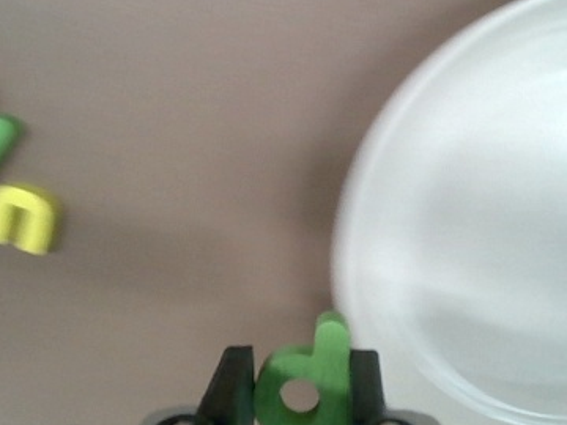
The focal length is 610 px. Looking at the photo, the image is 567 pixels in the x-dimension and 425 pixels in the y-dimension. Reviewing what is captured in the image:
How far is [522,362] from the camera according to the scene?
0.242m

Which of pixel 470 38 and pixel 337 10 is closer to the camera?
pixel 470 38

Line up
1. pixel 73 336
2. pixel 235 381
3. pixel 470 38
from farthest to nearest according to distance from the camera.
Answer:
pixel 73 336 > pixel 470 38 > pixel 235 381

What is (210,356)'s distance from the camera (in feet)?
0.852

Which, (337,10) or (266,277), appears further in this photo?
(266,277)

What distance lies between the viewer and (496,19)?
19.1 cm

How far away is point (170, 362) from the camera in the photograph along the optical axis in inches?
10.33

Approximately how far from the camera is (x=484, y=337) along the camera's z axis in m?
0.240

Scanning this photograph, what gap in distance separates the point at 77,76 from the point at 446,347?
0.176 meters

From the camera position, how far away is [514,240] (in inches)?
9.00

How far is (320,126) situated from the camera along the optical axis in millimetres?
229

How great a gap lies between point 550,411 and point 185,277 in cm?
15.8

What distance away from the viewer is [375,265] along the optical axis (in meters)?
0.227

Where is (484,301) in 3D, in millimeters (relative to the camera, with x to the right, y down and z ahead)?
(79, 35, 236)

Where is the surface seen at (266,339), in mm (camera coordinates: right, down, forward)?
(-6, 51, 255)

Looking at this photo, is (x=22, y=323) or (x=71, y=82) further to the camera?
(x=22, y=323)

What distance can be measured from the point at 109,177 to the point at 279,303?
8.3 cm

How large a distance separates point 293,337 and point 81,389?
0.093 metres

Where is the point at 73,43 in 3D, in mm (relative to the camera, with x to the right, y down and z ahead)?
(-77, -63, 230)

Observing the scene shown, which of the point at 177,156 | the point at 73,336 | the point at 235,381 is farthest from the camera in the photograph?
the point at 73,336

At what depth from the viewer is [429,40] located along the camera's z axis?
0.708ft

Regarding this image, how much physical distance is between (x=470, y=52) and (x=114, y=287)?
165mm

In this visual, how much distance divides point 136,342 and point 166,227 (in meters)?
0.052
